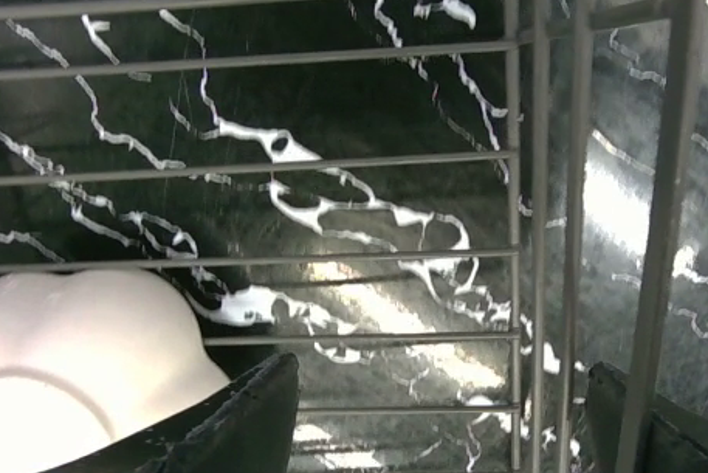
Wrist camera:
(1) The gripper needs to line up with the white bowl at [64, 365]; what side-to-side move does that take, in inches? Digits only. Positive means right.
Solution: -4.3
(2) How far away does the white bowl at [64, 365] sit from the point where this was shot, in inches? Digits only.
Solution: 6.9
